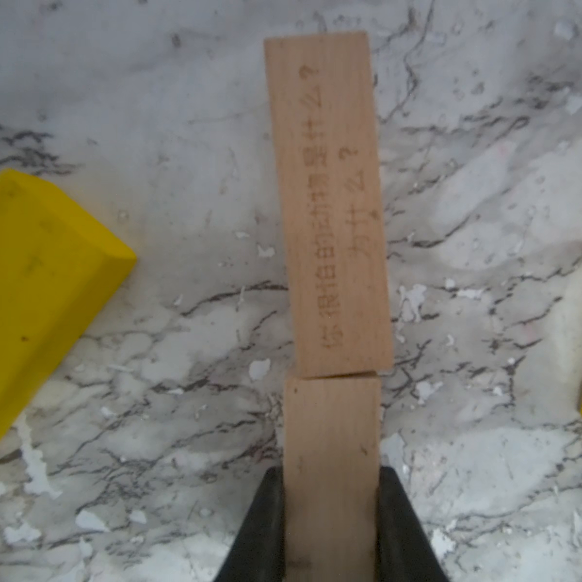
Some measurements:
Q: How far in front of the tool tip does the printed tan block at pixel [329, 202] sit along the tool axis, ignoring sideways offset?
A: approximately 12 millimetres
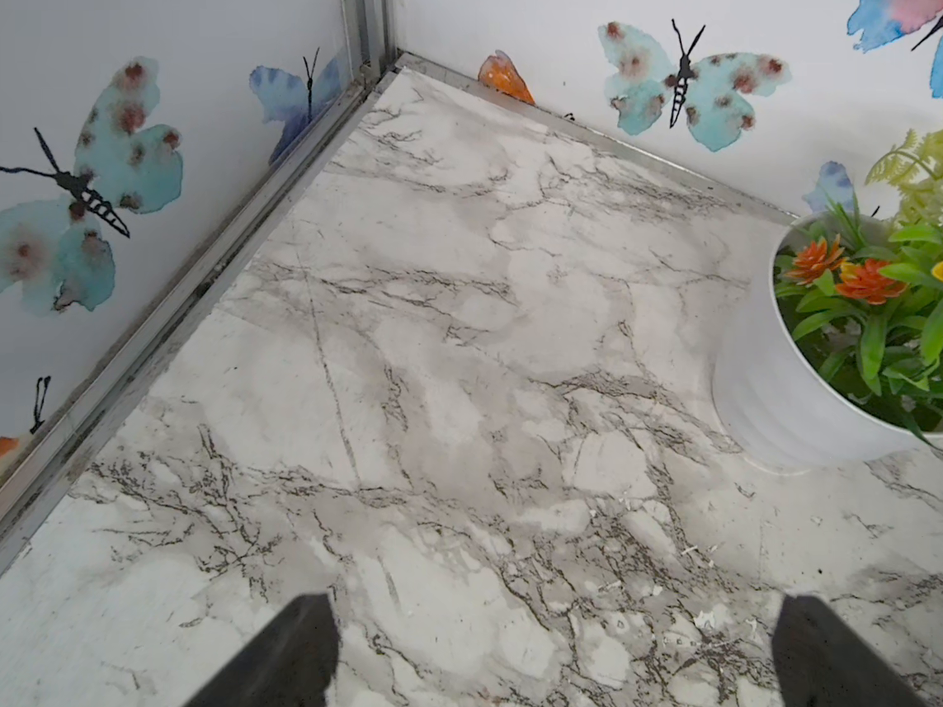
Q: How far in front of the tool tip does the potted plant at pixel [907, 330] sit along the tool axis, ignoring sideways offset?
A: approximately 155 millimetres
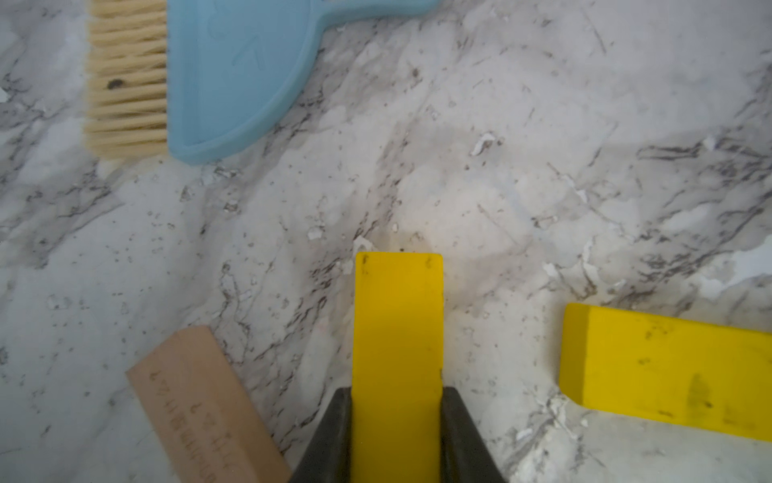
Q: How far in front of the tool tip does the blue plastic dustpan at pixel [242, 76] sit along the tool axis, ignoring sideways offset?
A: approximately 71 millimetres
